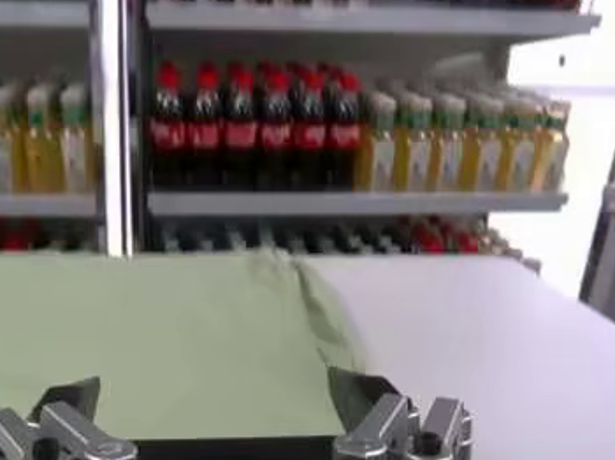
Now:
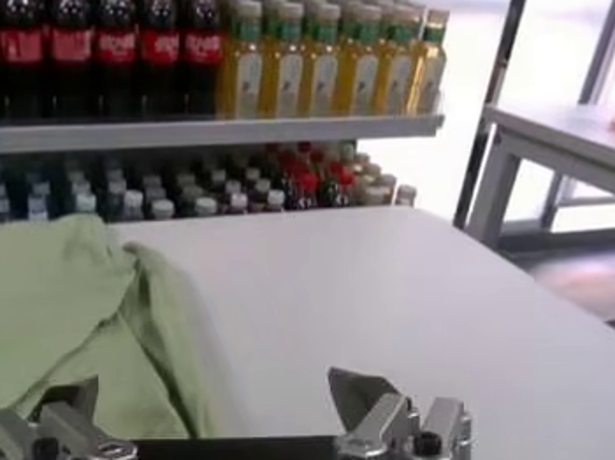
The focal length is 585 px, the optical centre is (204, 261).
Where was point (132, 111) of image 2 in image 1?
[285, 186]
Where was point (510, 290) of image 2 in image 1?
[562, 311]
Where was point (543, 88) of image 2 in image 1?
out of view
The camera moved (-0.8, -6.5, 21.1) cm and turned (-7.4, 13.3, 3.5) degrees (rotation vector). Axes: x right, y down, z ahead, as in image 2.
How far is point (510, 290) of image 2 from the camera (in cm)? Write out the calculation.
Same point in image 1: (562, 311)
Lens distortion: small
With the camera's turn undone = (562, 311) rotated by (7.4, -13.3, -3.5) degrees = (396, 218)
Parallax in x = 396 − 510 = -114 px
Pixels from centre = 396 − 204 = 192 px
Depth = (focal length × move right − pixels from centre × move ahead) ÷ parallax = (585 × (-0.8) − 192 × 21.1) ÷ (-114) = (-468 − 4051.2) ÷ (-114) = -4519.2 ÷ (-114) = 39.6 cm
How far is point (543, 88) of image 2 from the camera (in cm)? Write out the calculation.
Same point in image 1: out of view, so can't triangulate
Depth ≈ 195.4 cm
